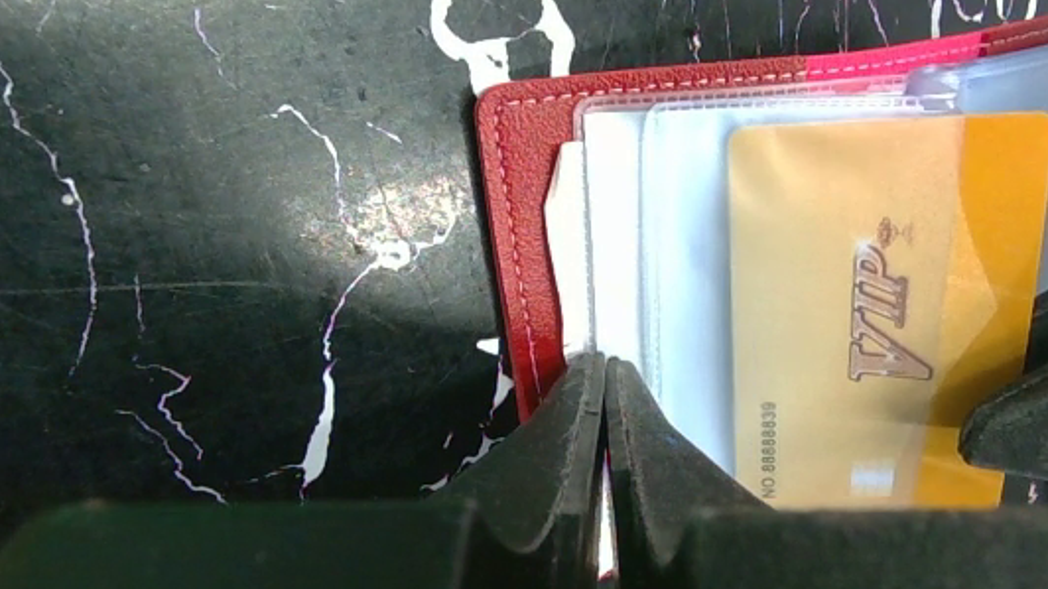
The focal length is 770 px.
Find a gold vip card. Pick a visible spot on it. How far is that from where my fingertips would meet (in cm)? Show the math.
Where the fingertips would meet: at (602, 376), depth ≈ 14.9 cm
Gold vip card: at (887, 237), depth ≈ 13.2 cm
Ahead = object depth - fingertip depth = 13.2 - 14.9 = -1.7 cm
Right of the fingertips ≈ 4.9 cm
Down from the fingertips ≈ -2.6 cm
Total distance = sqrt(ahead^2 + right^2 + down^2) = sqrt((-1.7)^2 + 4.9^2 + (-2.6)^2) = 5.8 cm
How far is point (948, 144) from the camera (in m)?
0.125
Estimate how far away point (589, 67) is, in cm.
13.9
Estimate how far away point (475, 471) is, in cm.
8.8
